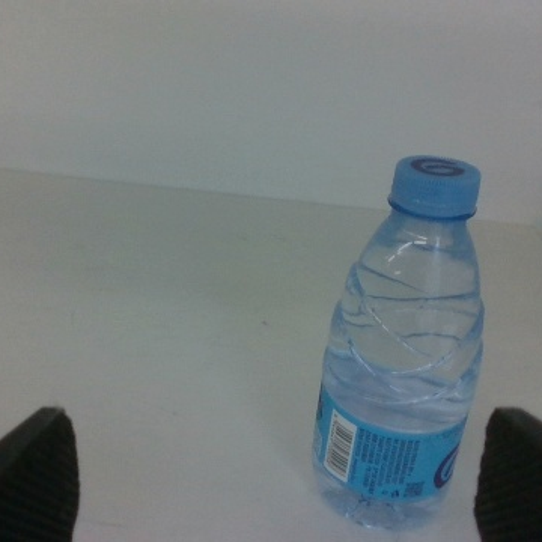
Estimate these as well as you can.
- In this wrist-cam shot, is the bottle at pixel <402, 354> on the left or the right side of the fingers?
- I'm going with right.
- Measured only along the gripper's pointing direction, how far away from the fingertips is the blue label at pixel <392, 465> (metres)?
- That'd be 0.134 m.
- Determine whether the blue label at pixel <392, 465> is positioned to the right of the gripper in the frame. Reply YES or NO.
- YES.
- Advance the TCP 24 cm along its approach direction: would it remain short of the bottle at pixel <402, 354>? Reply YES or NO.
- NO.
